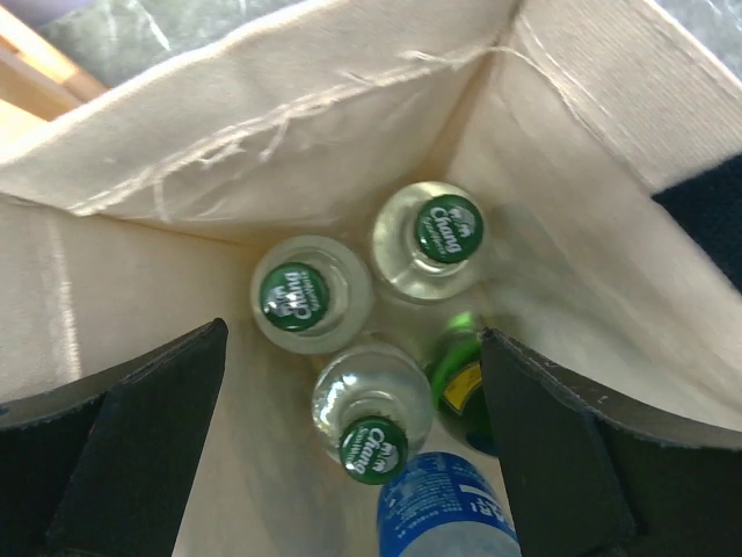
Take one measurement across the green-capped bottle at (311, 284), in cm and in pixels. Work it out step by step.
Actual size ≈ 5.4 cm
Opposite edges: (311, 236), (311, 353)
Size in pixels = 353 - 236 = 117 px
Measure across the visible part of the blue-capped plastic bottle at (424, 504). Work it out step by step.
Actual size ≈ 5.8 cm
Opposite edges: (379, 504), (499, 504)
Size in pixels = 499 - 379 = 120 px
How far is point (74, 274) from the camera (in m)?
0.118
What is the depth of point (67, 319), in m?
0.115
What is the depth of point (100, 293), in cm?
12.6
